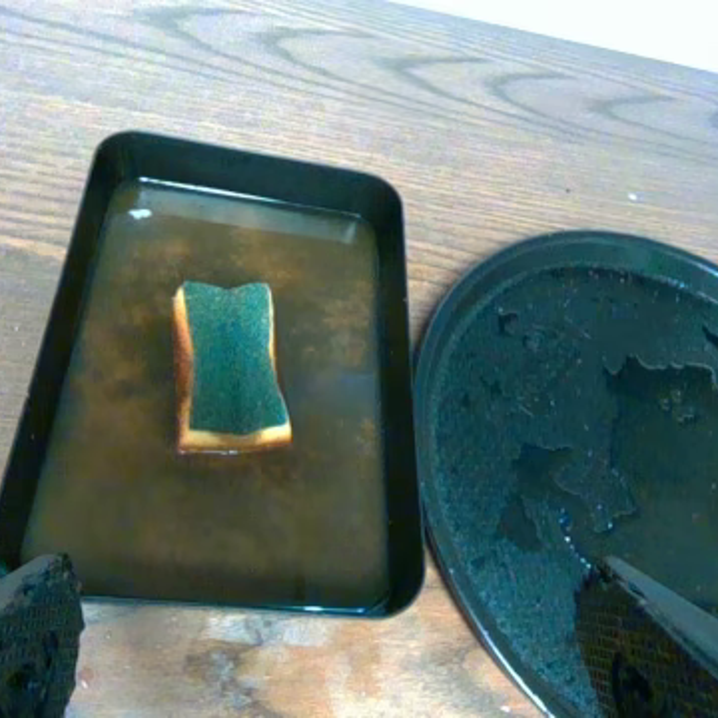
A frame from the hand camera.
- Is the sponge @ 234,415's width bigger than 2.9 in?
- No.
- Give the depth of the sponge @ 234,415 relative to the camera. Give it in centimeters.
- 31.7 cm.
